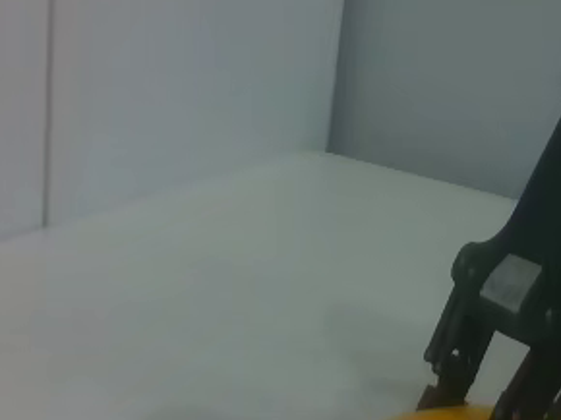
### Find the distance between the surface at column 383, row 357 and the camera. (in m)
~0.605 metres

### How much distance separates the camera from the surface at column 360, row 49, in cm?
~107.9 centimetres

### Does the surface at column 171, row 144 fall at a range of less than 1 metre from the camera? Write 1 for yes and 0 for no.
1

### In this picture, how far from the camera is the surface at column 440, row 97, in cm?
~105.5 centimetres

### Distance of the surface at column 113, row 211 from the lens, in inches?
~31.2 inches

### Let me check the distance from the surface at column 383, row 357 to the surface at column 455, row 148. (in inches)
~19.1 inches

